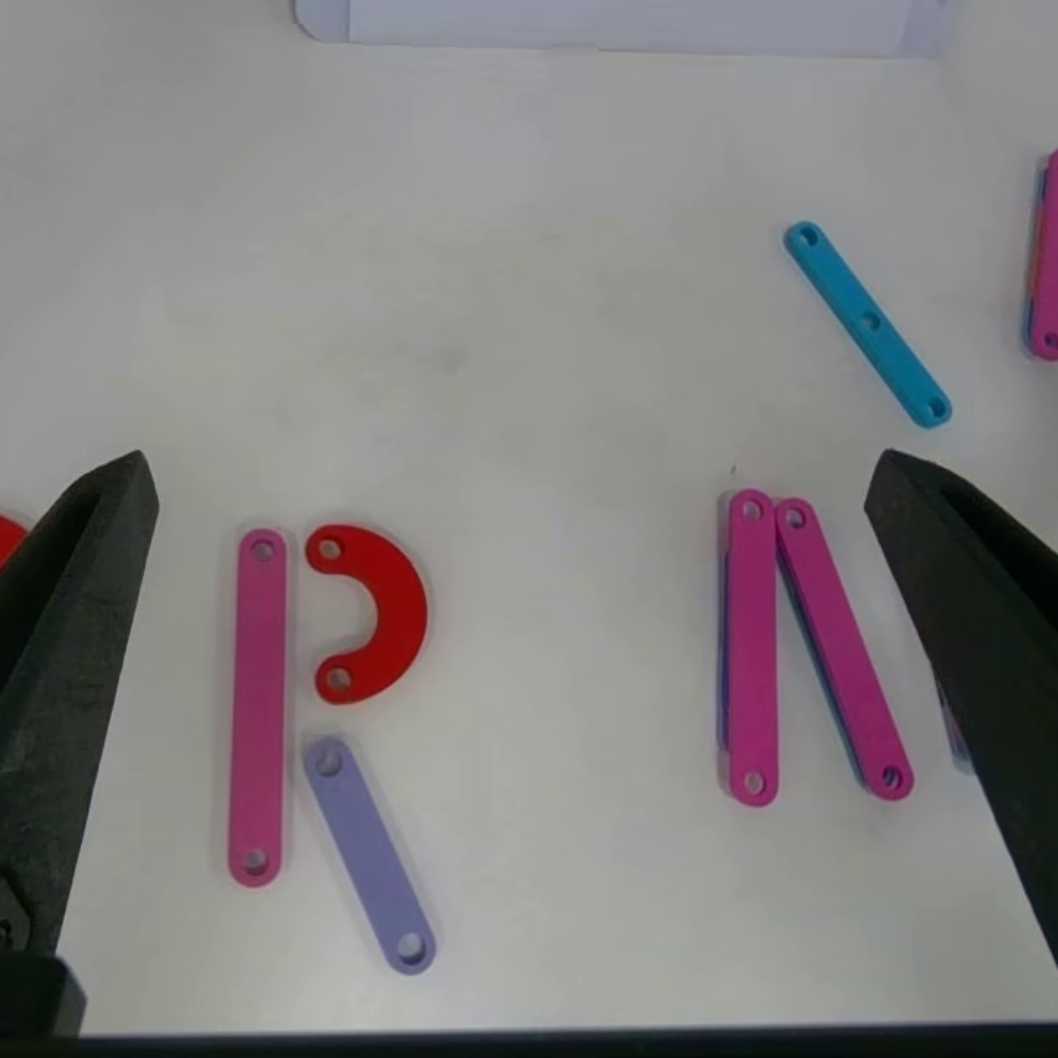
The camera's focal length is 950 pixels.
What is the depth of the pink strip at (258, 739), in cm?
34.4
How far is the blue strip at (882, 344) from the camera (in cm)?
45.8
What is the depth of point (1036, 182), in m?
0.509
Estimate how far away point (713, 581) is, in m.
0.401
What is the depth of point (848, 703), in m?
0.387
